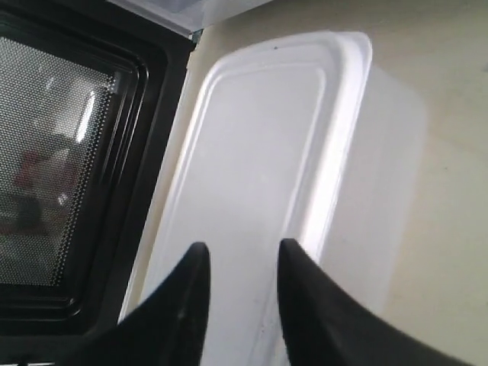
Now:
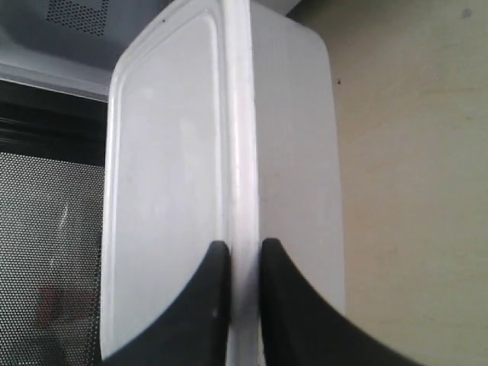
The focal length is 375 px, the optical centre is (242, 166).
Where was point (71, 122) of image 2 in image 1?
[77, 22]
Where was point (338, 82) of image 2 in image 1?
hidden
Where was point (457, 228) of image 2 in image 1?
[400, 254]
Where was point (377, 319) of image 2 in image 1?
hidden
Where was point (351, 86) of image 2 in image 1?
hidden
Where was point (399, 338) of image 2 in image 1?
hidden
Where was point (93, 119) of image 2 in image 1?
[100, 23]
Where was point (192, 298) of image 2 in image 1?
on the gripper
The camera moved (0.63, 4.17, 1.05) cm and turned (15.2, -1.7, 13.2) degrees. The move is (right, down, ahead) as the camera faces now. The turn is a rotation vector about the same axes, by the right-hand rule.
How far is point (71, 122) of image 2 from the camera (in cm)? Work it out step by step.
Match in image 1: (77, 22)
Lens distortion: small
Without the rotation = (77, 22) rotated by (-15.2, 1.7, -13.2) degrees = (82, 165)
Parallax in y = 165 - 122 = 43 px
Pixels from centre = 165 - 166 = -1 px
Depth = (focal length · move down - pixels from centre · move ahead) / parallax = (375 · 4.17 - (-1) · 1.05) / 43 = (1563.75 - (-1.05)) / 43 = 1564.8 / 43 = 36.4 cm
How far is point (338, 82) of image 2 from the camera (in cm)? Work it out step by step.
Match in image 1: hidden, so can't triangulate
Depth by eye ≈ 22.9 cm
